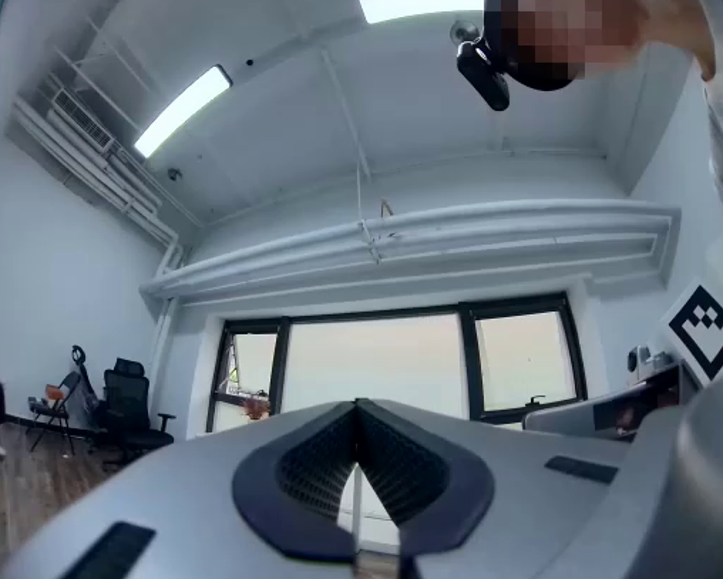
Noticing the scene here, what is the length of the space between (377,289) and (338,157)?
1451 mm

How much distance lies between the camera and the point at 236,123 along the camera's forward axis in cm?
160.7

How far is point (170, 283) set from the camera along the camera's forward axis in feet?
6.024

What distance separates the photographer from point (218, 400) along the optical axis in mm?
1936

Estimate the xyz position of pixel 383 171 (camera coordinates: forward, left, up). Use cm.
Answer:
(206.8, -23.3, 122.0)

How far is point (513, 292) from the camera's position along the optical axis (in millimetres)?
1459

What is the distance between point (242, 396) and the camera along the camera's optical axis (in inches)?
76.35

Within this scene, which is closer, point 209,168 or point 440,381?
point 440,381

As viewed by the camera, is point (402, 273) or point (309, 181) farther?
point (309, 181)

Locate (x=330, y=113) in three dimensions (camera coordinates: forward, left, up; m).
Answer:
(1.617, 0.258, 1.589)

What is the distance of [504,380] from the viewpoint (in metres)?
1.366

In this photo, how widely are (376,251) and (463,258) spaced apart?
2.225 ft

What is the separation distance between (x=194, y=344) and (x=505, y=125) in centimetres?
391.5

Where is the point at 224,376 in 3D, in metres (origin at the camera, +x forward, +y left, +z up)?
(2.097, 1.575, -0.995)

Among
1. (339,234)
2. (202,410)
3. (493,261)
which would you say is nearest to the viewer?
(339,234)

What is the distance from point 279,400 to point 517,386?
1.984 meters

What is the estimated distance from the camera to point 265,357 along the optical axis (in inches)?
84.27

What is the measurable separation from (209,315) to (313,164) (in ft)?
6.626

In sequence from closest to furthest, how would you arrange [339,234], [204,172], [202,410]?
[339,234], [202,410], [204,172]

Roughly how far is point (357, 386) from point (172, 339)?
7.914ft

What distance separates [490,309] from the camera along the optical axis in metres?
1.567

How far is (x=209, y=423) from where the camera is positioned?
1798 millimetres
